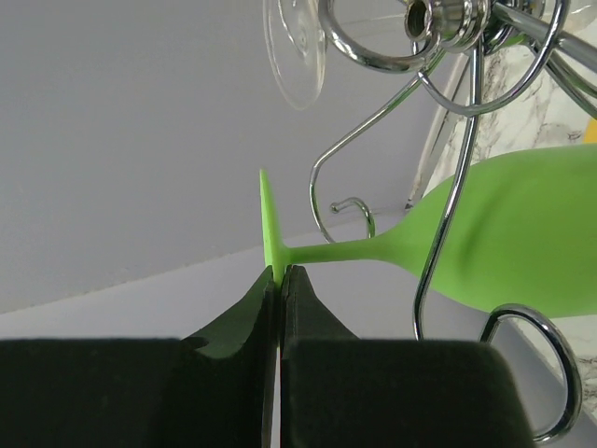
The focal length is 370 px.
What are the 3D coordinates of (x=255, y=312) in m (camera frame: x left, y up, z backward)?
(0.012, -0.021, -0.094)

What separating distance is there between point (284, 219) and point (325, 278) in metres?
0.12

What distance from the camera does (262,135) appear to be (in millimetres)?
484

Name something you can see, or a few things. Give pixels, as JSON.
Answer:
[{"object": "wine glass", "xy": [522, 238]}]

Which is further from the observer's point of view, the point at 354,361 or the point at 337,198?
the point at 337,198

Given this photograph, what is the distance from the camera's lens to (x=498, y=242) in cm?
14.3

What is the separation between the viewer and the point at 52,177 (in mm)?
410

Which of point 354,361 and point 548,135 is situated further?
point 548,135

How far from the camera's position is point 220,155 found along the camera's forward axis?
1.574 feet

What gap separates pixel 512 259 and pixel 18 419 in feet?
0.50

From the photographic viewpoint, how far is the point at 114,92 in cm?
37.6

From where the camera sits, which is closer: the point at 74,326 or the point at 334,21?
the point at 334,21

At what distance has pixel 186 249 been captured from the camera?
0.57 meters

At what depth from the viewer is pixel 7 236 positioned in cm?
43.8

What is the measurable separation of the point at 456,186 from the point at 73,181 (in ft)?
1.41

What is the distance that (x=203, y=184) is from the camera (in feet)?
1.64

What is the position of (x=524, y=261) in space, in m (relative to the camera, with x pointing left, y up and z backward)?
(-0.086, -0.013, -0.139)

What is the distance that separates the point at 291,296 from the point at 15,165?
1.381 feet
